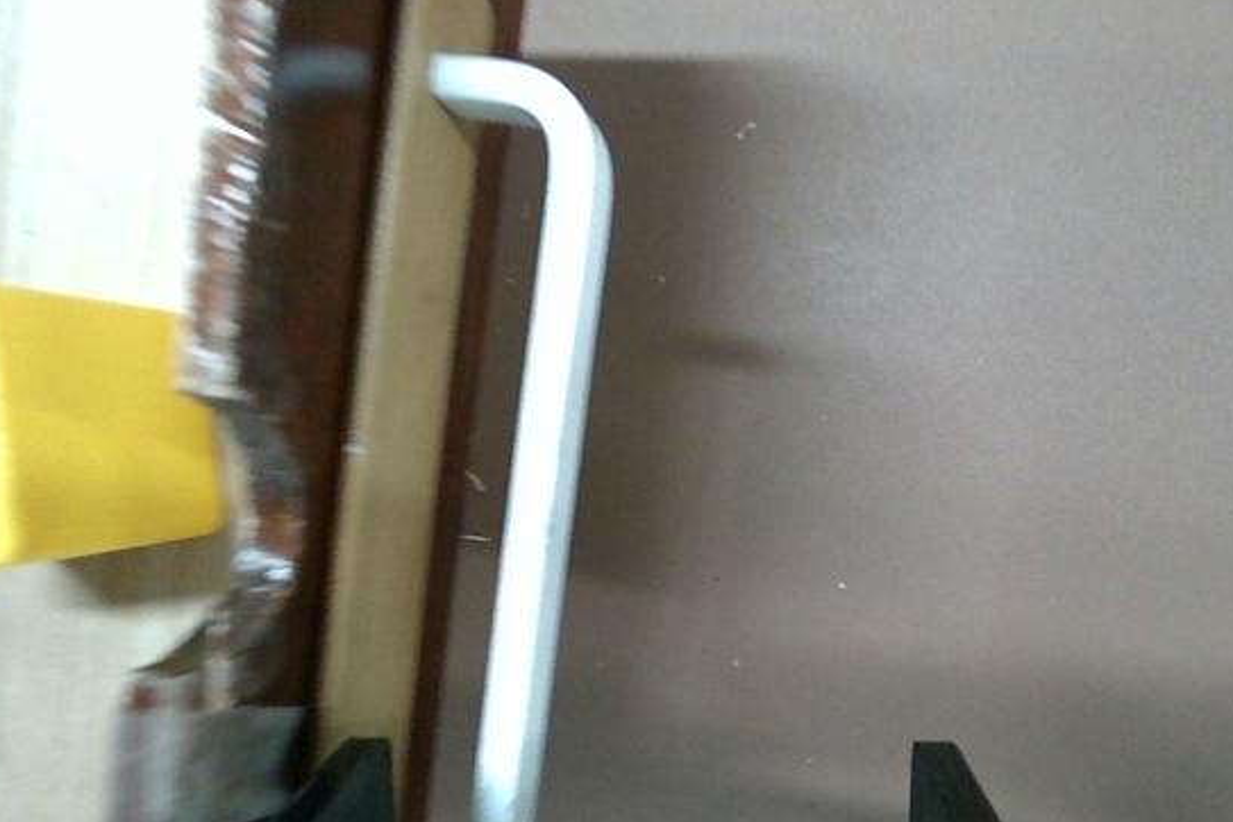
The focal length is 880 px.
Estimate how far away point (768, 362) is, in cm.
28.6
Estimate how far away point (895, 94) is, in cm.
27.5
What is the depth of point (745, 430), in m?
0.288
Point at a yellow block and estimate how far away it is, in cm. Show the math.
Pixel: (94, 459)
Endpoints: (99, 303), (99, 550)
Size in the image = 550 - 303 = 247 px
True size ~ 4.8 cm
Distance = focal length * true size / size in the image = 880 * 4.8 / 247 = 17.1 cm
